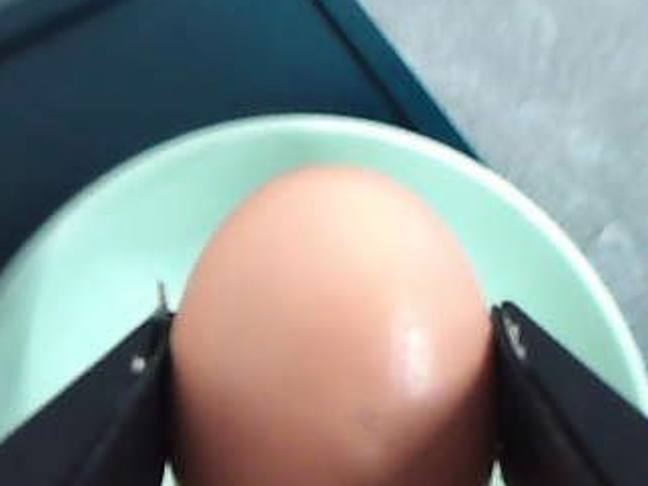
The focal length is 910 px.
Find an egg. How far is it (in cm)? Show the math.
Location: (336, 334)
Edges: (173, 382), (492, 382)
Apparent size = 492 - 173 = 319 px
Real size: about 3.8 cm
Depth = focal length * real size / apparent size = 910 * 3.8 / 319 = 10.8 cm
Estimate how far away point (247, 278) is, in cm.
11.1
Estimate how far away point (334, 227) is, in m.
0.112
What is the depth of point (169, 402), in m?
0.111
